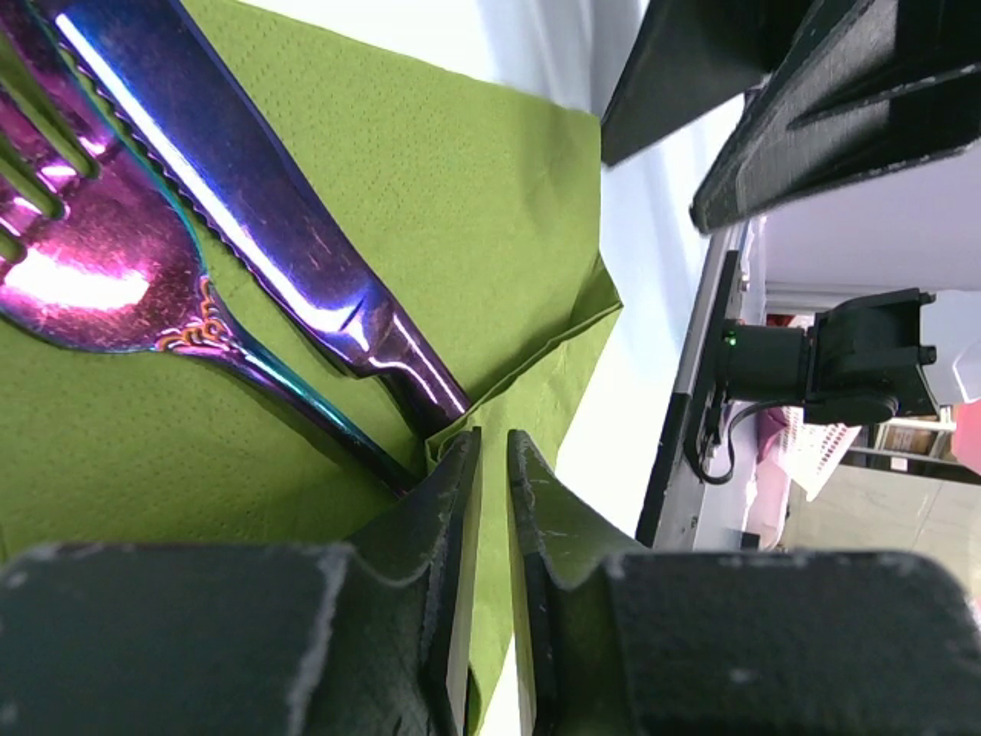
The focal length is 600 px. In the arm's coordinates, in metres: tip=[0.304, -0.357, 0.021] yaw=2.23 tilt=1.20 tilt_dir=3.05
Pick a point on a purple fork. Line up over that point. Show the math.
Purple fork: at (108, 276)
Going straight down, the gripper lands at: (448, 438)
Gap right in the image ~ -0.082 m
Gap up in the image ~ 0.039 m
Image right, in the arm's axes = (cos(yaw), sin(yaw)) = (cos(2.23), sin(2.23)) = (-0.612, 0.790)
Image up, in the arm's axes = (-sin(yaw), cos(yaw)) = (-0.790, -0.612)
Move = gap right * image right + gap up * image up = -0.082 * (-0.612, 0.790) + 0.039 * (-0.790, -0.612) = (0.019, -0.089) m
Goal = tip + move = (0.304, -0.357) + (0.019, -0.089) = (0.323, -0.446) m
Distance to move = sqrt(0.019**2 + (-0.089)**2) = 0.091 m
Already lined up (within 0.02 m)? 0.091 >= 0.02, so no
